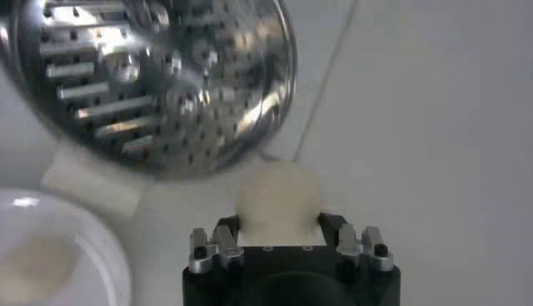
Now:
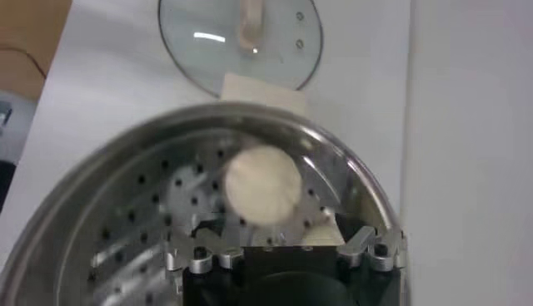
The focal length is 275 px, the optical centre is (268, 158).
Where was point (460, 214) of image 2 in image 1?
[345, 154]
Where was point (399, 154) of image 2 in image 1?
[315, 94]
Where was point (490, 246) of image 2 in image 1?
[358, 185]
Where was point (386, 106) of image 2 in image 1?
[316, 55]
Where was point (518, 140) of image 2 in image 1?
[396, 123]
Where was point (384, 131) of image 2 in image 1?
[309, 72]
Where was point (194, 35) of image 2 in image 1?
out of view
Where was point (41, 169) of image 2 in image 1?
out of view
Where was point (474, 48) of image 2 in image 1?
[387, 48]
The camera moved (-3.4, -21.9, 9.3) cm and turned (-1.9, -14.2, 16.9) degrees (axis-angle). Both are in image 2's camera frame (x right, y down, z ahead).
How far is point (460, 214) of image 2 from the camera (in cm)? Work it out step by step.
In image 1: (345, 154)
Lens distortion: small
Without the rotation = (345, 154) rotated by (1.9, 14.2, -16.9) degrees = (418, 109)
Parallax in y = 109 − 214 = -105 px
Pixels from centre = 109 − 158 = -49 px
Depth = (focal length × move down − pixels from centre × move ahead) / parallax = (275 × (-21.9) − (-49) × 9.3) / (-105) = (-6022.5 − (-455.7)) / (-105) = -5566.8 / (-105) = 53.0 cm
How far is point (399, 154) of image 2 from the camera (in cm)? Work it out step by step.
In image 1: (315, 94)
Lens distortion: small
Without the rotation = (315, 94) rotated by (1.9, 14.2, -16.9) degrees = (365, 57)
Parallax in y = 57 − 154 = -97 px
Pixels from centre = 57 − 158 = -101 px
Depth = (focal length × move down − pixels from centre × move ahead) / parallax = (275 × (-21.9) − (-101) × 9.3) / (-97) = (-6022.5 − (-939.3)) / (-97) = -5083.2 / (-97) = 52.4 cm
